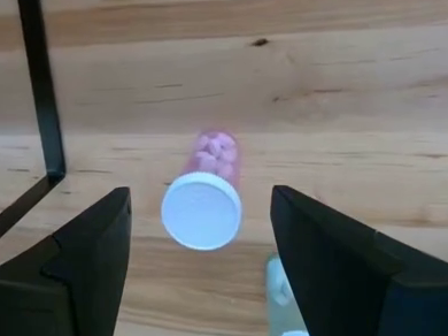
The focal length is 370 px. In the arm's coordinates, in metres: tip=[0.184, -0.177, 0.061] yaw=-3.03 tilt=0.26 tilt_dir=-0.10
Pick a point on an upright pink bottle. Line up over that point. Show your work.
Upright pink bottle: at (201, 203)
Where the gripper would land: (214, 185)
Error right in the picture ≈ -0.004 m
Error up in the picture ≈ -0.007 m
Picture right, in the arm's axes = (cos(yaw), sin(yaw)) = (cos(-3.03), sin(-3.03)) = (-0.994, -0.111)
Picture up, in the arm's axes = (-sin(yaw), cos(yaw)) = (0.111, -0.994)
Move = error right · picture right + error up · picture up = -0.004 · (-0.994, -0.111) + (-0.007) · (0.111, -0.994) = (0.003, 0.007) m
New position = tip + move = (0.184, -0.177) + (0.003, 0.007) = (0.187, -0.170) m
Length of the move = √(0.003² + 0.007²) = 0.008 m
Already lined up (within 0.02 m)? 0.008 < 0.02, so yes
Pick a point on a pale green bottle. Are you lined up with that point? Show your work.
Pale green bottle: at (283, 297)
Where the gripper would land: (214, 185)
Error right in the picture ≈ 0.029 m
Error up in the picture ≈ -0.072 m
Picture right, in the arm's axes = (cos(yaw), sin(yaw)) = (cos(-3.03), sin(-3.03)) = (-0.994, -0.111)
Picture up, in the arm's axes = (-sin(yaw), cos(yaw)) = (0.111, -0.994)
Move = error right · picture right + error up · picture up = 0.029 · (-0.994, -0.111) + (-0.072) · (0.111, -0.994) = (-0.037, 0.068) m
New position = tip + move = (0.184, -0.177) + (-0.037, 0.068) = (0.147, -0.109) m
Length of the move = √((-0.037)² + 0.068²) = 0.077 m
Lined up (within 0.02 m)? 0.077 ≥ 0.02, so no
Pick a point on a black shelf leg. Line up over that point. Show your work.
Black shelf leg: at (37, 79)
Where the gripper would land: (214, 185)
Error right in the picture ≈ -0.098 m
Error up in the picture ≈ 0.021 m
Picture right, in the arm's axes = (cos(yaw), sin(yaw)) = (cos(-3.03), sin(-3.03)) = (-0.994, -0.111)
Picture up, in the arm's axes = (-sin(yaw), cos(yaw)) = (0.111, -0.994)
Move = error right · picture right + error up · picture up = -0.098 · (-0.994, -0.111) + 0.021 · (0.111, -0.994) = (0.100, -0.010) m
New position = tip + move = (0.184, -0.177) + (0.100, -0.010) = (0.284, -0.187) m
Length of the move = √(0.100² + (-0.010)²) = 0.100 m
Already lined up (within 0.02 m)? 0.100 ≥ 0.02, so no
